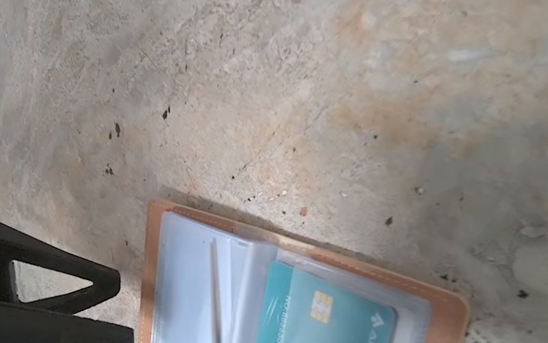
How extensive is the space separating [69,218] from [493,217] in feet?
0.901

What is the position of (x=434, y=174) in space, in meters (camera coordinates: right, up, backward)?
(0.053, -0.003, -0.149)

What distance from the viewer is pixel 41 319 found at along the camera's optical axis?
0.163m

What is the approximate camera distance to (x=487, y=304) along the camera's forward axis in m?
0.136

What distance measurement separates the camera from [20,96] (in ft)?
1.137

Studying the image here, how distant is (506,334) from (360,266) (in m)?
0.050

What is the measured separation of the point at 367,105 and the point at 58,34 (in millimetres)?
254

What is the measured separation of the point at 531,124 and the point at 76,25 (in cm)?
27.8

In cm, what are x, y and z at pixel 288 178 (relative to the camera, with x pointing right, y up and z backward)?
(0.5, -0.4, -18.2)

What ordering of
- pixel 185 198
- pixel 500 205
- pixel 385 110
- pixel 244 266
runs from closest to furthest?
1. pixel 500 205
2. pixel 385 110
3. pixel 244 266
4. pixel 185 198

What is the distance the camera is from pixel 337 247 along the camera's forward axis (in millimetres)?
167

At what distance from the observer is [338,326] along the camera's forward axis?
15.4 centimetres

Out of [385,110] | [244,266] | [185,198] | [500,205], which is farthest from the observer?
[185,198]

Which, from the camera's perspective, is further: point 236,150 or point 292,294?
point 236,150

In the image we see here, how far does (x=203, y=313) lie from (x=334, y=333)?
7.4 cm

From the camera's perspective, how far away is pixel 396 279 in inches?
5.95

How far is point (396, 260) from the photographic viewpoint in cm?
15.3

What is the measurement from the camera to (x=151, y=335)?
22.4 cm

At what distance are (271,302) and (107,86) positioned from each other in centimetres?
17.8

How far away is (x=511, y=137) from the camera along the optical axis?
13.7 cm

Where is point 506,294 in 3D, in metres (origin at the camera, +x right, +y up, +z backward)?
(0.072, -0.037, -0.134)

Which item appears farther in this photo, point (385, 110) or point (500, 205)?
point (385, 110)
